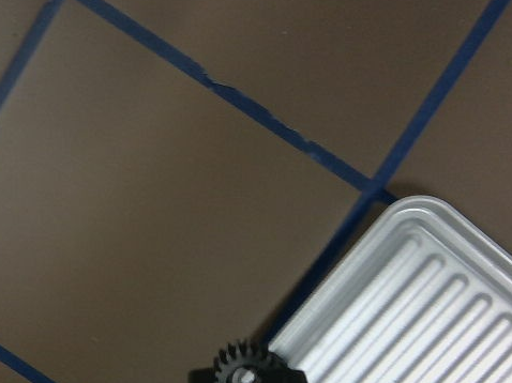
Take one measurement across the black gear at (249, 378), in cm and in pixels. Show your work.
Actual span: about 1.9 cm
Edge pixels: (215, 378), (276, 378)
Apparent span = 276 - 215 = 61 px
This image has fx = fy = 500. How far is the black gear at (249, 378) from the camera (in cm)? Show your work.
Depth = focal length * actual span / apparent span = 500 * 1.9 / 61 = 15.6 cm
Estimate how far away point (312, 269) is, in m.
0.335
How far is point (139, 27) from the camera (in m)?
0.325
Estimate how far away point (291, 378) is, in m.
0.150
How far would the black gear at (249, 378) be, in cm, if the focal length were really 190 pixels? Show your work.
Depth = focal length * actual span / apparent span = 190 * 1.9 / 61 = 5.9 cm
